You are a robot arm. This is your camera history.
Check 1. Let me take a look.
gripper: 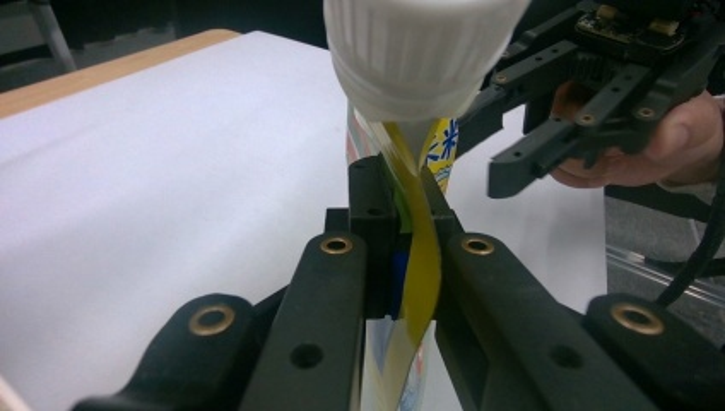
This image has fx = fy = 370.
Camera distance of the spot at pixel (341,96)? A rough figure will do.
It's 439 millimeters away.
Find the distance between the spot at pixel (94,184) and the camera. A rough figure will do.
Its depth is about 278 millimeters.
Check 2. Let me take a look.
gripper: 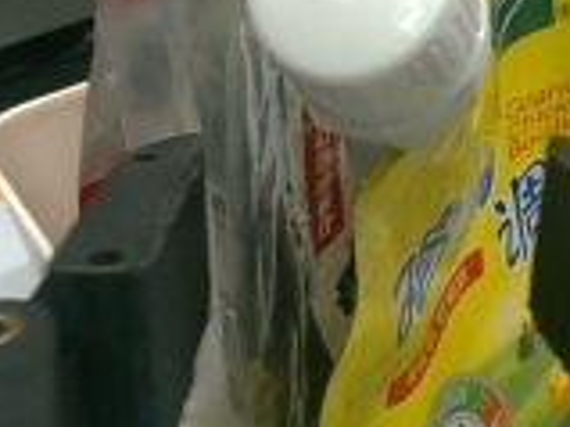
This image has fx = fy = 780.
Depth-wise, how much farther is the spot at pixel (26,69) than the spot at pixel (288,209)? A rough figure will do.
Close to 1799 millimeters.
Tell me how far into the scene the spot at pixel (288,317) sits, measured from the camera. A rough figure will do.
175 millimeters from the camera.
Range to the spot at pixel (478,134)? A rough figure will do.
It's 139 millimeters away.
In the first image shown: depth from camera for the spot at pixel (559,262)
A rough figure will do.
About 271 millimeters from the camera.
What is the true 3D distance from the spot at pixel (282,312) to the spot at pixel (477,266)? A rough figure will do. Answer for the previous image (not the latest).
Close to 37 millimeters.
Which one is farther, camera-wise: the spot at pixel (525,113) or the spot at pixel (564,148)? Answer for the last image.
The spot at pixel (525,113) is further.
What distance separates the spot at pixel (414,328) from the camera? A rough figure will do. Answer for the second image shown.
It's 137 millimeters away.
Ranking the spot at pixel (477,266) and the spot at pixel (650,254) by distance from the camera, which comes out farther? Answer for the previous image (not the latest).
Farther: the spot at pixel (650,254)
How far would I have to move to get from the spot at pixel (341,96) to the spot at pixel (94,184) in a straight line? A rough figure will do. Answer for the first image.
Roughly 264 millimeters.
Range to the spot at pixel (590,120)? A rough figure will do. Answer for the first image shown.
It's roughly 160 millimeters from the lens.
